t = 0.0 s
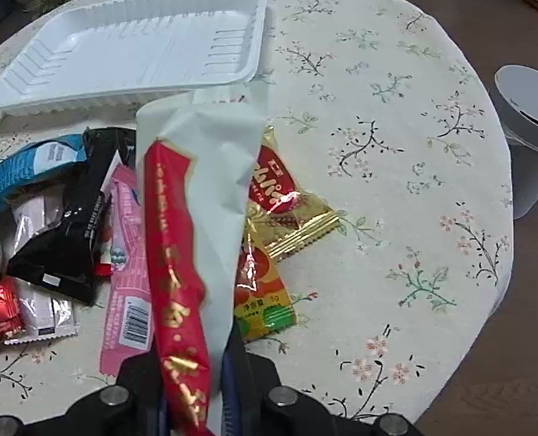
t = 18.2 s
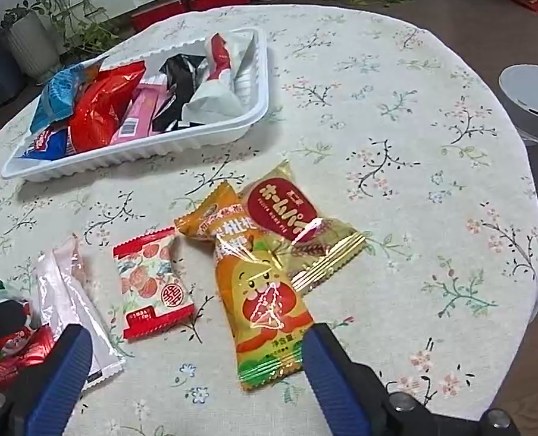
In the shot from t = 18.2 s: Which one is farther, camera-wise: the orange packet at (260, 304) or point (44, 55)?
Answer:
point (44, 55)
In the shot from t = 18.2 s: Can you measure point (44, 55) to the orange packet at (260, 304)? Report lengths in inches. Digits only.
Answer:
96.2
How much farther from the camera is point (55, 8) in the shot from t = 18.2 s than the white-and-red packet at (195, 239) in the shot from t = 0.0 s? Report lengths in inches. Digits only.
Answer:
61.2
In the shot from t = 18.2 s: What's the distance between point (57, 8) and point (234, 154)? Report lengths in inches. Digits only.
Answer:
86.0
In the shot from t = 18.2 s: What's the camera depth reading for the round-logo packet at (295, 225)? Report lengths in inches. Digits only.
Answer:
7.9
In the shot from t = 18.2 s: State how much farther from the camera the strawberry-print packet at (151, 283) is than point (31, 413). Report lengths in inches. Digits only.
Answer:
5.5
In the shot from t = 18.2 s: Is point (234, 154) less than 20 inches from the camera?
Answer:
yep
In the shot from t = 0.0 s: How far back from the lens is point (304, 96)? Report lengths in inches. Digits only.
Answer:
10.7
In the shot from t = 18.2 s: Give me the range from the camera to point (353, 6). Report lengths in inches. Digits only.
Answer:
61.2
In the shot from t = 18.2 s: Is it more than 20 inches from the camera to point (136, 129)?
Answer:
nope
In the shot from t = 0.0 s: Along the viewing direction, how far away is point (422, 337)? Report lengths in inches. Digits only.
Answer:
6.7
